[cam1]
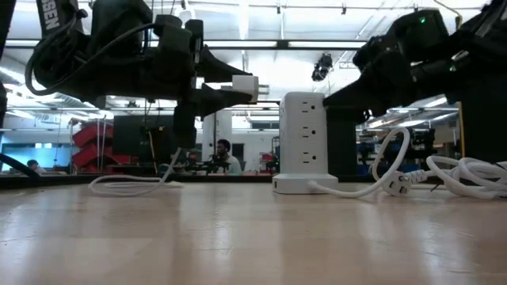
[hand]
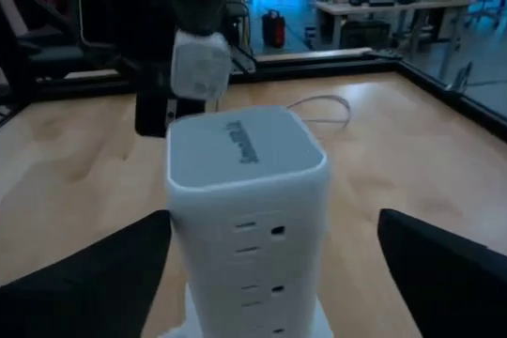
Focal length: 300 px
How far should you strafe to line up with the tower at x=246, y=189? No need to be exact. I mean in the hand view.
left 10 millimeters

